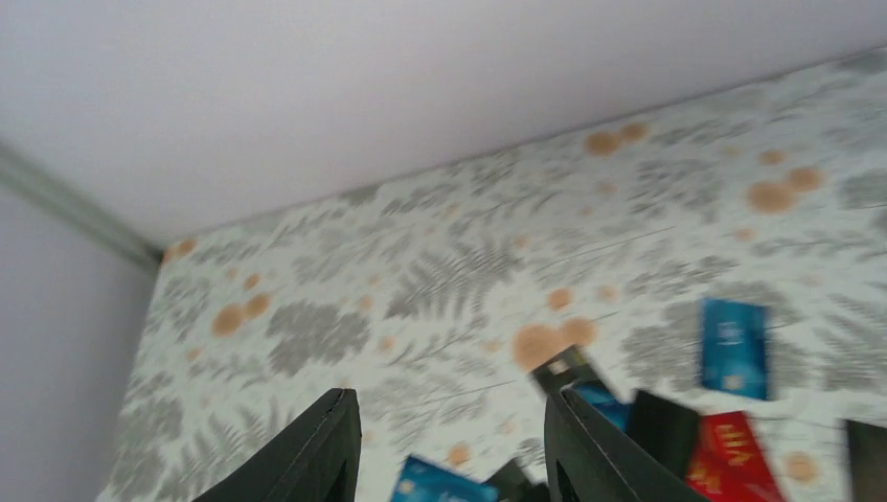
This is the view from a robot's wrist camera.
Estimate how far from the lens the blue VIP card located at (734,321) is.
About 39.6 centimeters.
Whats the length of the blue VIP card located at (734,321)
About 8.2 centimeters.
